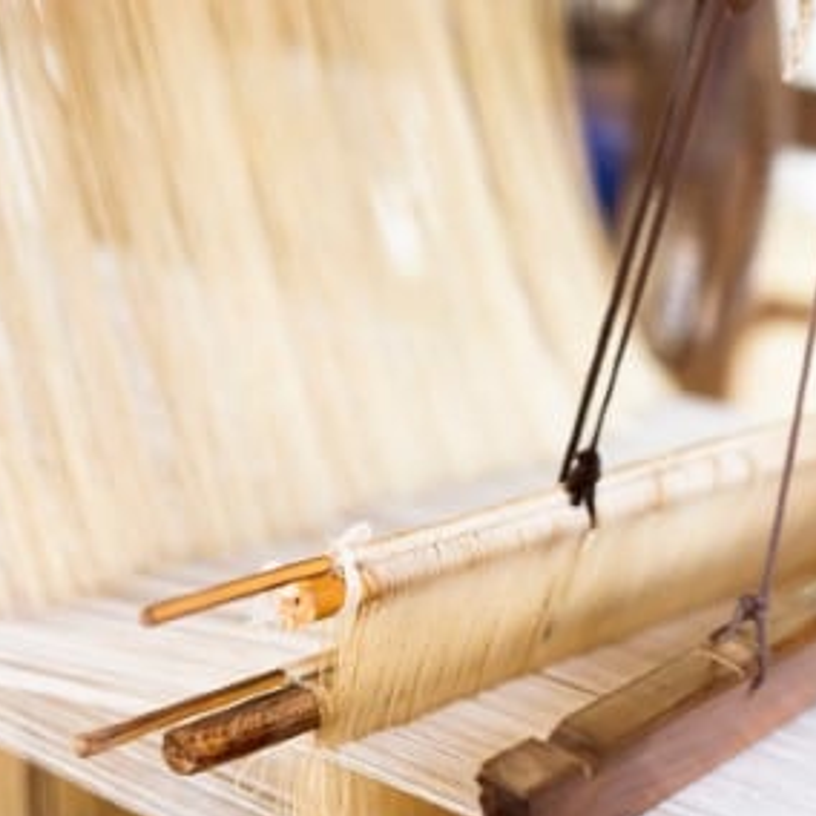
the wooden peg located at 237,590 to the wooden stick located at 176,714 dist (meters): 0.1
